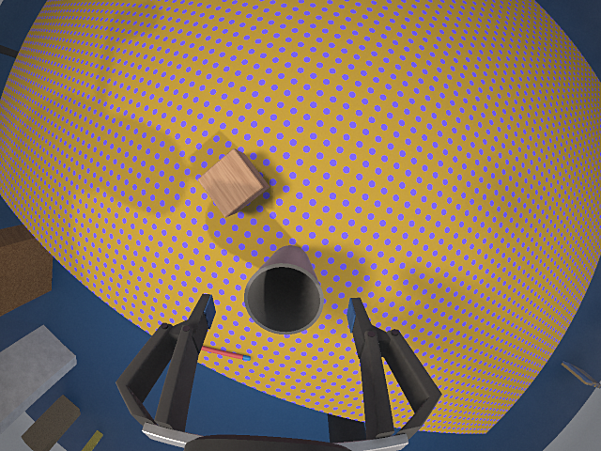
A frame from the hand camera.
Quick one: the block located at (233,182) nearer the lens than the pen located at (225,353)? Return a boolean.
True
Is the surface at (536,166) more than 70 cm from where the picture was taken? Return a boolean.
False
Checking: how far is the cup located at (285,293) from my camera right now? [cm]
27.1 cm or so.
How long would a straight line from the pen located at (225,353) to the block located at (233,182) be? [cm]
Somewhere around 23.7 cm.
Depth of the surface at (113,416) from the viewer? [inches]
Its depth is about 45.4 in.
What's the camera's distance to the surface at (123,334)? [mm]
1010 mm.
